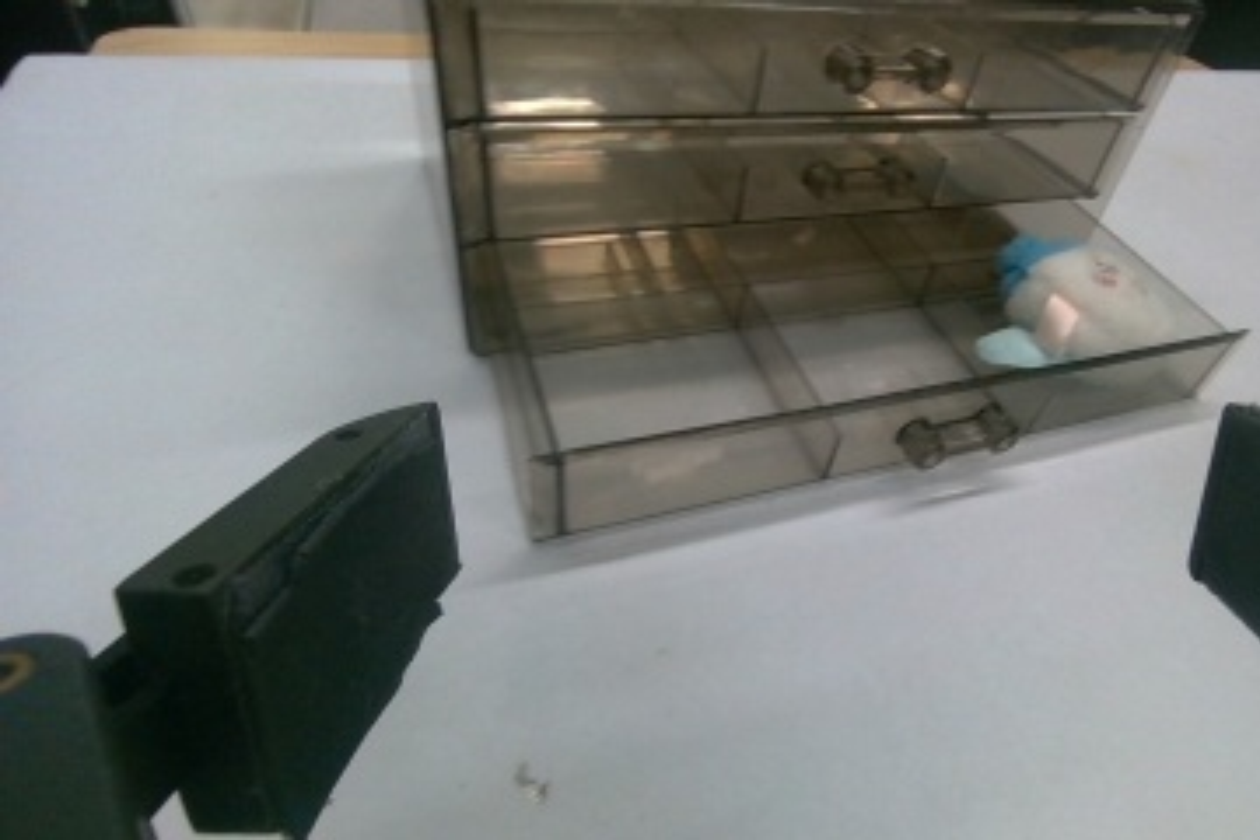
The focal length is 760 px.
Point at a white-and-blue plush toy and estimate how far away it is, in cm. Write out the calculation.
Pixel: (1083, 309)
Edges: (1001, 299), (1171, 323)
Size in the image = sqrt((1171 - 1001)^2 + (323 - 299)^2) = 172 px
Real size ≈ 5.1 cm
Depth = focal length * real size / size in the image = 760 * 5.1 / 172 = 22.5 cm
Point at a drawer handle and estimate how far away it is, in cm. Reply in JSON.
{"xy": [985, 428], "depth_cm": 21.4}
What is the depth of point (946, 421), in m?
0.21
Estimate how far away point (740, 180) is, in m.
0.22
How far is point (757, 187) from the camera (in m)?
0.23
